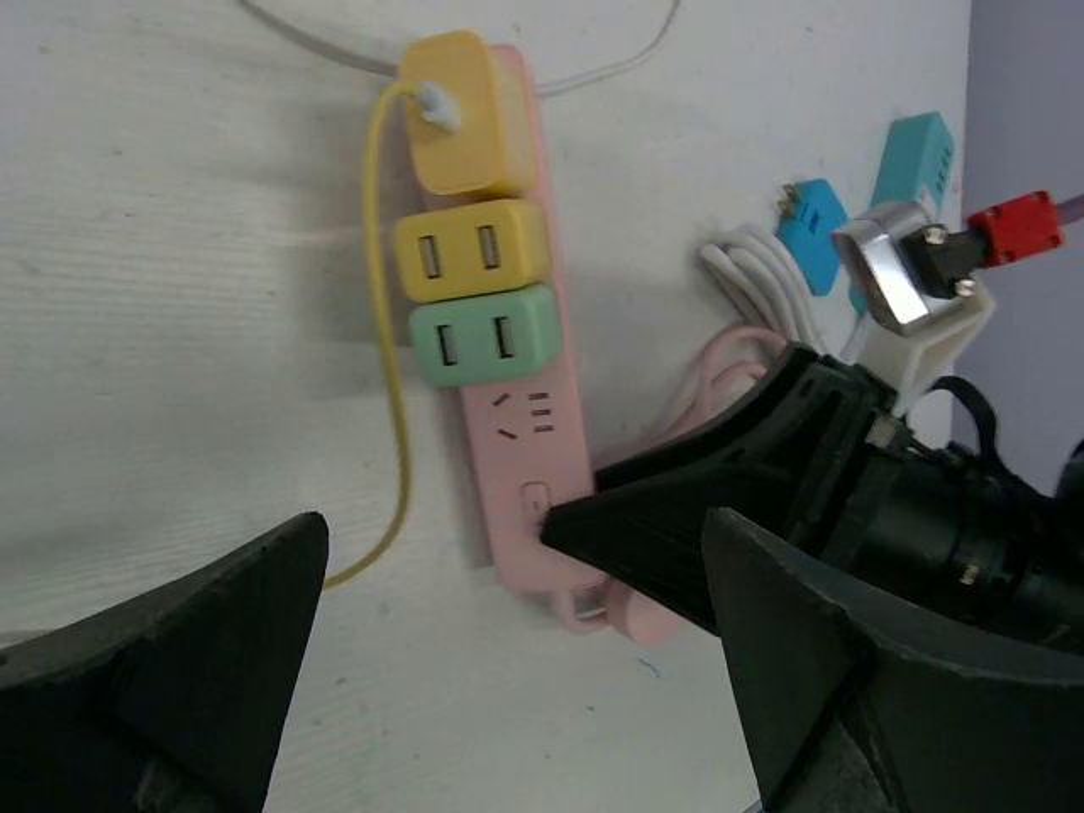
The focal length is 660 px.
Depth reading at the mustard-yellow two-port adapter seen at (471, 249)?
Roughly 7.6 inches.

which of the small blue plug seen at (810, 229) and the yellow cube plug seen at (461, 119) does the camera see from farther away
The small blue plug.

Tell me the actual length of the mint-green blocky two-port adapter seen at (483, 334).
Roughly 1.8 inches.

Before I pick it up, is the mint-green blocky two-port adapter seen at (483, 334) wider than 1.4 inches?
Nope.

The mint-green blocky two-port adapter seen at (483, 334) — depth?
Roughly 7.8 inches.

